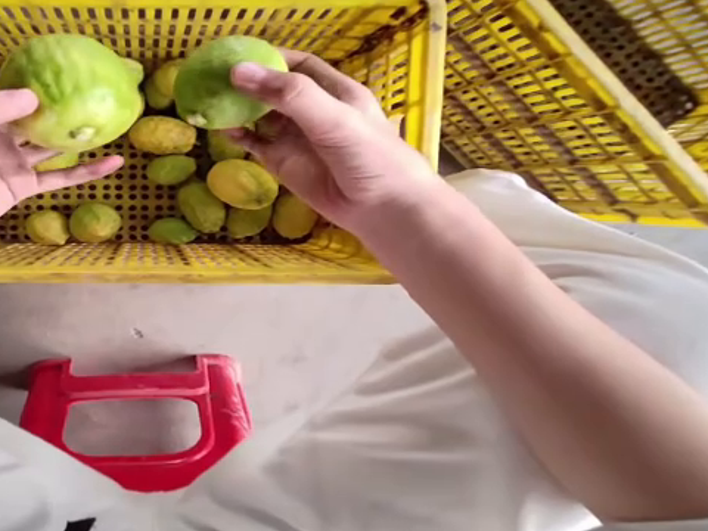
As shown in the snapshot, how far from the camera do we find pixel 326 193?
0.812 feet

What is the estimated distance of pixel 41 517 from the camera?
0.945ft

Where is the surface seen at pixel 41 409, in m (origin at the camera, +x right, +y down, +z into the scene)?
(-0.362, 0.244, 0.494)

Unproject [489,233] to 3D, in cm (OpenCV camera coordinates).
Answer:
(5.3, -2.0, 24.3)

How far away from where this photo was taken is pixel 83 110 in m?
0.166

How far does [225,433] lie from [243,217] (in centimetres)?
33.8

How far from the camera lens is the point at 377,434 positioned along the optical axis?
34.4 centimetres

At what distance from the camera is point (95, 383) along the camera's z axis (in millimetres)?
561

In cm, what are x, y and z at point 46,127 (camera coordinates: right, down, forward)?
(-12.5, -7.9, 16.3)

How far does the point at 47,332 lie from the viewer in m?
0.592

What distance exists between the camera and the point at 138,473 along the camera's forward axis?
1.484ft

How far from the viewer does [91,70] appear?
16.1 centimetres

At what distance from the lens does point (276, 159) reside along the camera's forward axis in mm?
260
